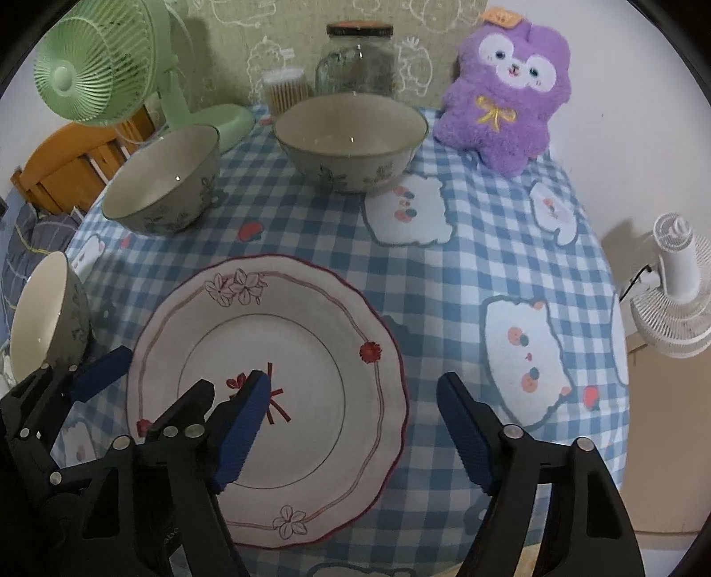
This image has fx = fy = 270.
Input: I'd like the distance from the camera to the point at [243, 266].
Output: around 16.5 centimetres
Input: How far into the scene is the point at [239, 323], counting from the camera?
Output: around 17.3 centimetres
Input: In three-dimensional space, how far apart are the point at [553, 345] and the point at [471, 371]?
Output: around 8.3 centimetres
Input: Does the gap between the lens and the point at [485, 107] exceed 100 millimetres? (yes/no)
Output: yes
